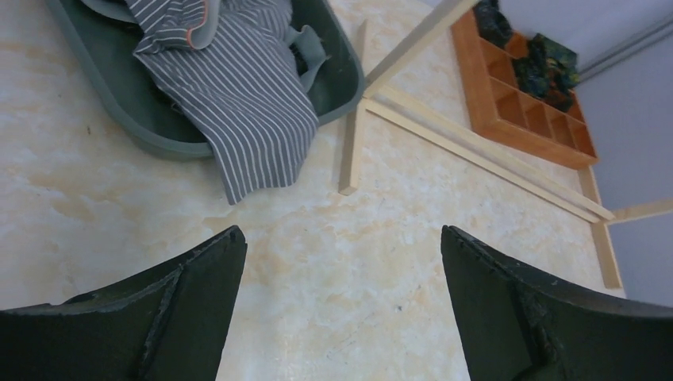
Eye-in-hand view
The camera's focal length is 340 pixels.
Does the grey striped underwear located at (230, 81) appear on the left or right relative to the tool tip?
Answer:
left
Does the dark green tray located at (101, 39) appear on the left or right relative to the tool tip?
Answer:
left
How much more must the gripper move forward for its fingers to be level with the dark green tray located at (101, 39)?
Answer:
Roughly 20.7 cm.
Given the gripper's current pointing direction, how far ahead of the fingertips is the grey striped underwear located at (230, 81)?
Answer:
Around 19.0 cm to go.
